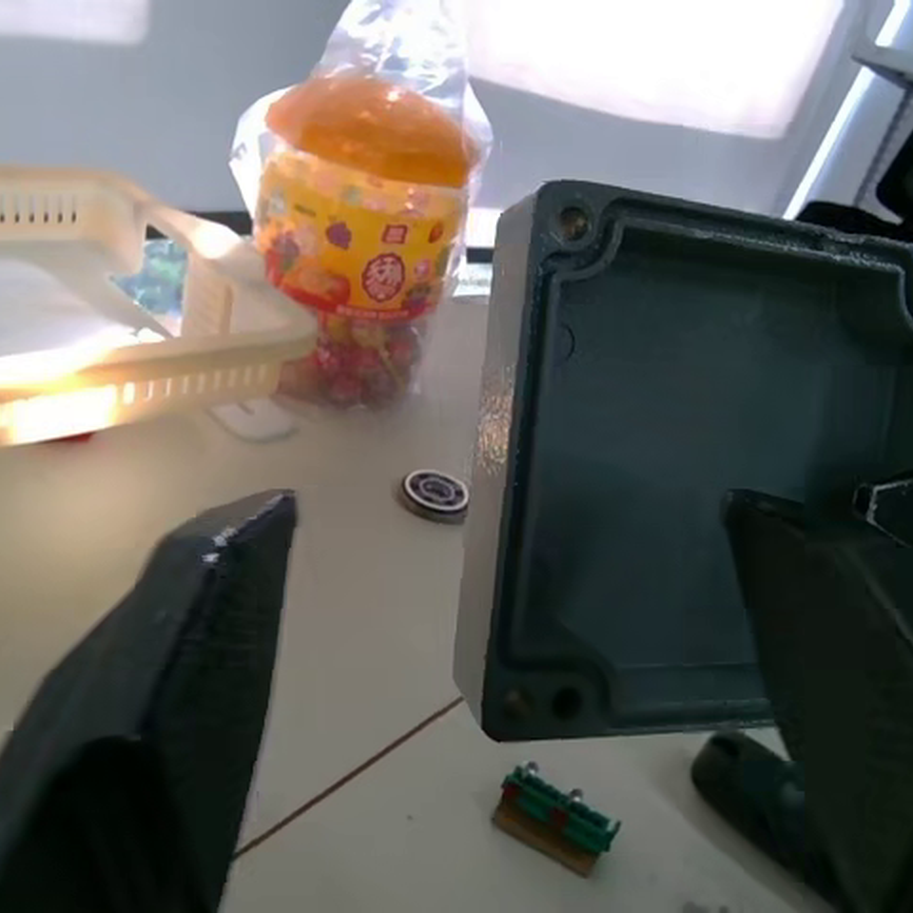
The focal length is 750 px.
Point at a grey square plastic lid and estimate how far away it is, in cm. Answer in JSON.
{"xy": [687, 352], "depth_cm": 11.1}
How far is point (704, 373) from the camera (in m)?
0.113
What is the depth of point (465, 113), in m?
0.540
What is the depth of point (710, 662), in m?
0.115
